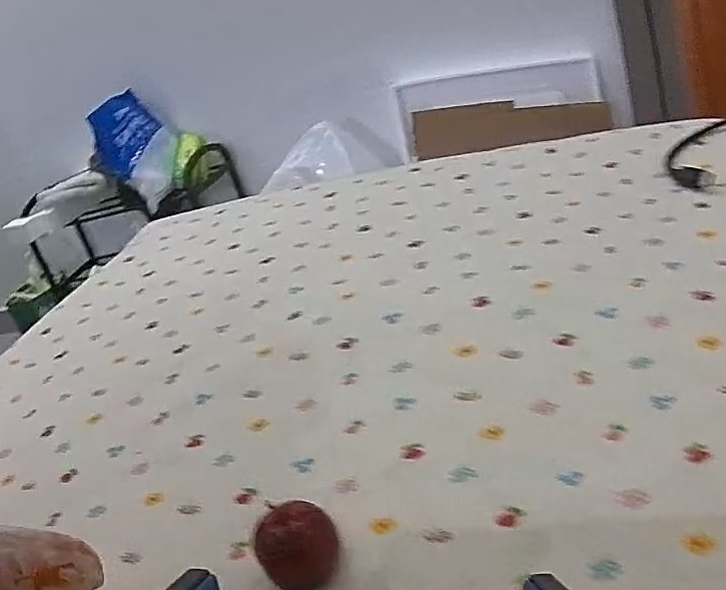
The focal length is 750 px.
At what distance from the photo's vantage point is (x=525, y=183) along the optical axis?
404 mm

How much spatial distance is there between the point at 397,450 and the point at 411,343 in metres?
0.064

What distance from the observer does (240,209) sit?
0.509 metres

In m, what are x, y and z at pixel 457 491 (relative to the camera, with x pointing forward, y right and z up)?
(0.210, 0.027, -0.056)

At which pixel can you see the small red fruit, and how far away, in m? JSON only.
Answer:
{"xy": [297, 544], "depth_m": 0.185}

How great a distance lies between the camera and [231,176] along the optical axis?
1.896 metres

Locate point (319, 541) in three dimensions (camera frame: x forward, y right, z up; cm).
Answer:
(18.7, -1.1, -6.4)

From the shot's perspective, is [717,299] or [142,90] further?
[142,90]

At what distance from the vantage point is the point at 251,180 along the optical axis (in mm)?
1908

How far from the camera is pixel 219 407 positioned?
290 millimetres

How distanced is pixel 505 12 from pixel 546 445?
1482 mm

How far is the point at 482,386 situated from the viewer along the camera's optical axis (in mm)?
252

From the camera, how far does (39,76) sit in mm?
1925

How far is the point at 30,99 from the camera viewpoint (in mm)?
1973

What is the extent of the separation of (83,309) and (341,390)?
0.753 feet

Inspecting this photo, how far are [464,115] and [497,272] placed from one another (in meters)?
1.343

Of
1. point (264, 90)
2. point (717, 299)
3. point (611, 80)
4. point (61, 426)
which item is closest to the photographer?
point (717, 299)

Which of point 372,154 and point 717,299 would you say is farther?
point 372,154
